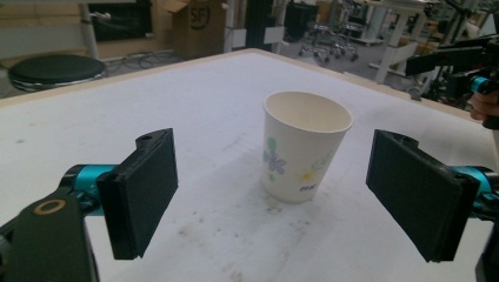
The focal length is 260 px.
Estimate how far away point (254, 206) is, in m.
0.219
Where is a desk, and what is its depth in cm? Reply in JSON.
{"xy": [206, 106], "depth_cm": 36.8}
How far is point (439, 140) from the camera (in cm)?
36.5
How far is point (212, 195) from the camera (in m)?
0.224
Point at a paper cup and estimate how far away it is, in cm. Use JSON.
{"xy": [306, 146], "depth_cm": 18.7}
